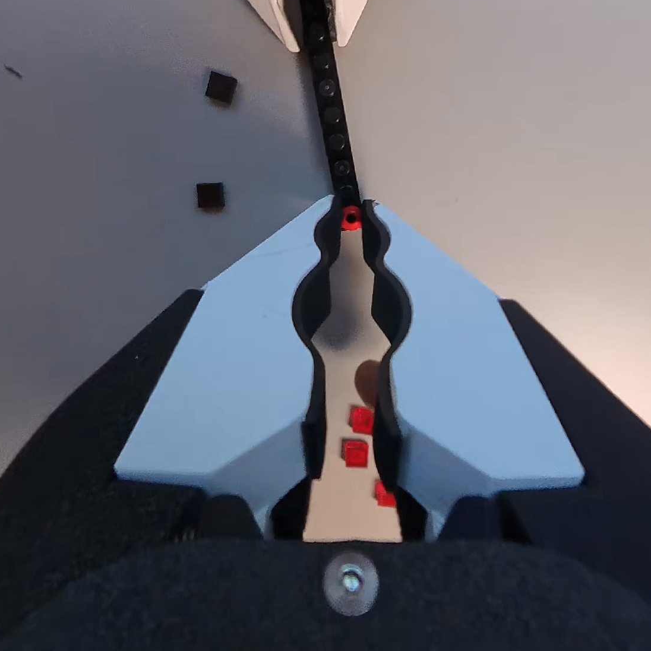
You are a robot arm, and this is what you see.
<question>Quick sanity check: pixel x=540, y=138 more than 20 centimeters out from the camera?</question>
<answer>no</answer>
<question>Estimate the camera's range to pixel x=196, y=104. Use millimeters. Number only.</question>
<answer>145</answer>
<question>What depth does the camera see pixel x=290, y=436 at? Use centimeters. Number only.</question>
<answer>7.3</answer>
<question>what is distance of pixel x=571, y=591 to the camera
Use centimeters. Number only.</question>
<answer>5.3</answer>
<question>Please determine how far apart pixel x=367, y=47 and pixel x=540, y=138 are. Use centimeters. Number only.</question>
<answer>6.2</answer>
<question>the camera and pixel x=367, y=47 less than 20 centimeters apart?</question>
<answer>yes</answer>
